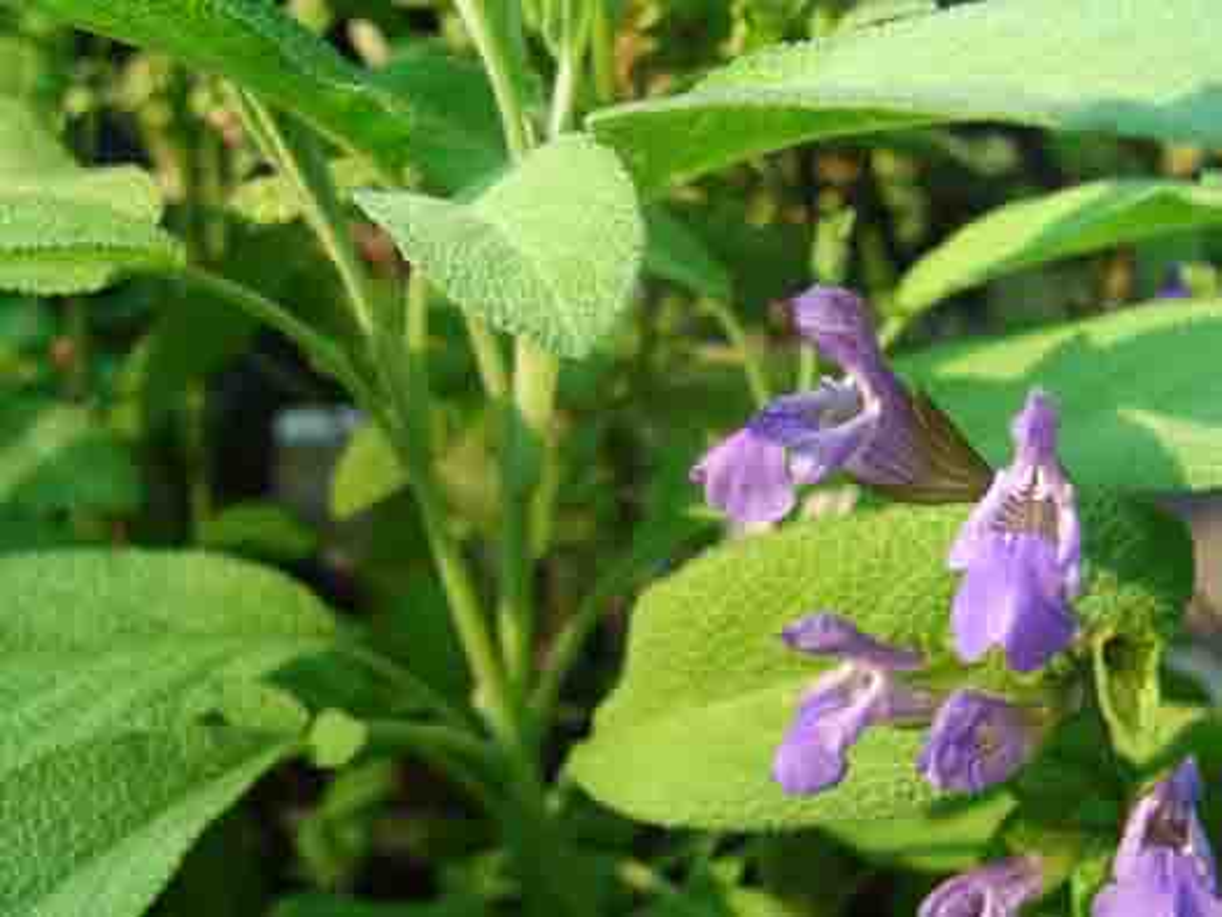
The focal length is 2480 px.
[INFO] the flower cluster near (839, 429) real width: 2.4 cm
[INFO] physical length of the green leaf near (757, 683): 6.9 cm
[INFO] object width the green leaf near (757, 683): 3.2 cm
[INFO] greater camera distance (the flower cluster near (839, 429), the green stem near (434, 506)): the green stem
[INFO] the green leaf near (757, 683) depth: 26.7 cm
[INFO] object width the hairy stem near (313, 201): 0.4 cm
